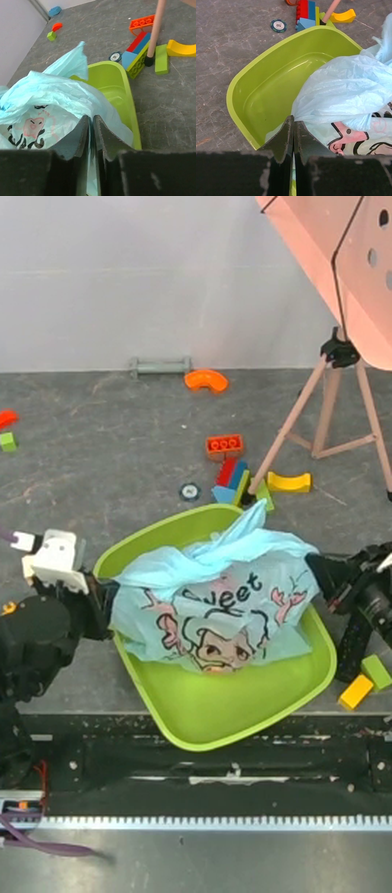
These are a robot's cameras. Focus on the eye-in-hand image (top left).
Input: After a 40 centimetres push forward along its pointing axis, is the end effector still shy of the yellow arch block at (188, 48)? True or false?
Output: false
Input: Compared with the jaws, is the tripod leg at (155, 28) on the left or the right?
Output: Going by the photo, right.
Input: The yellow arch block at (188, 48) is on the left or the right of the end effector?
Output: Right, that's it.
